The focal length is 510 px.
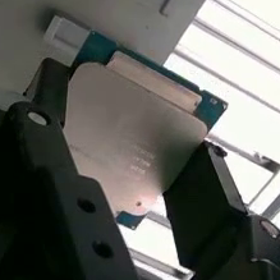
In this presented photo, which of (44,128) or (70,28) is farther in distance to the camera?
(70,28)

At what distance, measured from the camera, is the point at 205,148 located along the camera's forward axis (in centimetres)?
14.7

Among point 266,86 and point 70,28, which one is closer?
point 70,28

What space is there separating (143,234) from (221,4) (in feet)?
0.595

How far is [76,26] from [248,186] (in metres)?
0.175

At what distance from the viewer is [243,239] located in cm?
11.7

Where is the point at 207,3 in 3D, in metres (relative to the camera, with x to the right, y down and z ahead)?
(0.041, -0.083, 0.313)

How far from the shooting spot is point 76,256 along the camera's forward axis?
0.236 feet

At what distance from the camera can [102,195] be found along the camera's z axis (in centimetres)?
9.0

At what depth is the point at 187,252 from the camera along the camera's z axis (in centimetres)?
13.4

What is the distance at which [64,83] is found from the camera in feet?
0.434

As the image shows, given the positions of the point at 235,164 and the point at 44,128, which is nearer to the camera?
the point at 44,128

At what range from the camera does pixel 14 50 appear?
31.2cm

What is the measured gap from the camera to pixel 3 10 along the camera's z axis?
0.300 meters

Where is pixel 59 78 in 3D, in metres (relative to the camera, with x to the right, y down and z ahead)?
(-0.021, -0.016, 0.133)

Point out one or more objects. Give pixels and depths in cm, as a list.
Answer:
- cpu (137,143): 14.6 cm

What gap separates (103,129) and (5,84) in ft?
0.651

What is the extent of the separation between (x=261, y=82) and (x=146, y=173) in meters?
0.212
